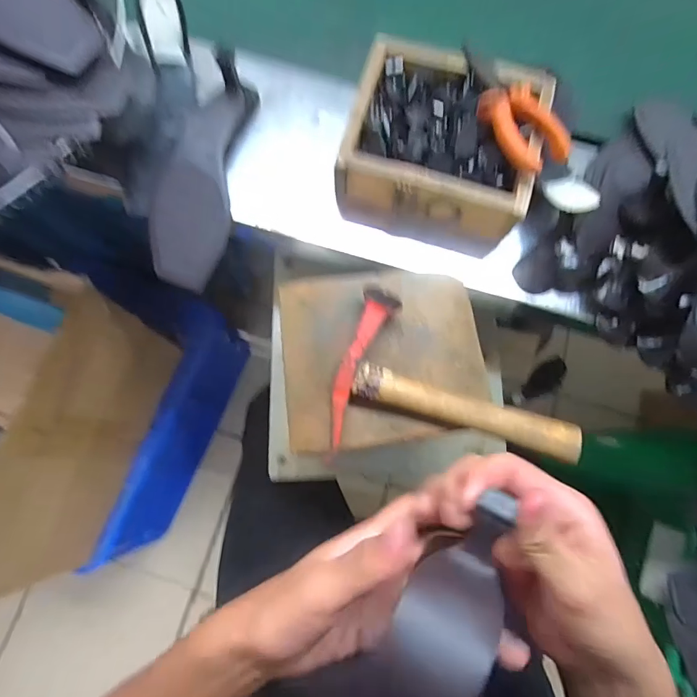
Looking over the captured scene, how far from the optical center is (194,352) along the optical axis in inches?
35.29

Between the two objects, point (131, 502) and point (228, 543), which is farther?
point (131, 502)

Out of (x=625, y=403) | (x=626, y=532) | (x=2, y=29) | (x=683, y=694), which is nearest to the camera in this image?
(x=2, y=29)

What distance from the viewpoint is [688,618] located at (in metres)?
0.526

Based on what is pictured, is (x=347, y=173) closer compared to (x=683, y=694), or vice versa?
(x=347, y=173)

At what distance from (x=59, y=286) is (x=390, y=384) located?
0.507 m

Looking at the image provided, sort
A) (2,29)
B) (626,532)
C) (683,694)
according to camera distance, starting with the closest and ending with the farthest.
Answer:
(2,29), (683,694), (626,532)

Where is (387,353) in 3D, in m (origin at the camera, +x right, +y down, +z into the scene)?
(0.035, 0.005, 0.369)

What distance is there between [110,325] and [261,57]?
0.516 m

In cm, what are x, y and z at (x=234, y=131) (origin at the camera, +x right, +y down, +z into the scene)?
(-12.0, -22.8, 44.2)

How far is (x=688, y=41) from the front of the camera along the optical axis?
122.7 cm

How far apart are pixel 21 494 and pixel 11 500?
13 mm

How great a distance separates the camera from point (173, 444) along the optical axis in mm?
899

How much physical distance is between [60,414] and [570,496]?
0.642m

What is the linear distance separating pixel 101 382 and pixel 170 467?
34.5cm

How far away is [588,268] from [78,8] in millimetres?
528

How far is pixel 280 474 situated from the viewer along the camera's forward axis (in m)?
0.494

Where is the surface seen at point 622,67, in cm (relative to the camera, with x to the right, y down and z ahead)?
(84.0, -86.1, 128.6)

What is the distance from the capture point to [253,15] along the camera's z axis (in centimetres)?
67.8

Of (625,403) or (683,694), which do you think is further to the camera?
(625,403)

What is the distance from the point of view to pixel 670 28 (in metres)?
1.288

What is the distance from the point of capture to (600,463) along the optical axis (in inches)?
35.00

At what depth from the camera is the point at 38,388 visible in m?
0.552
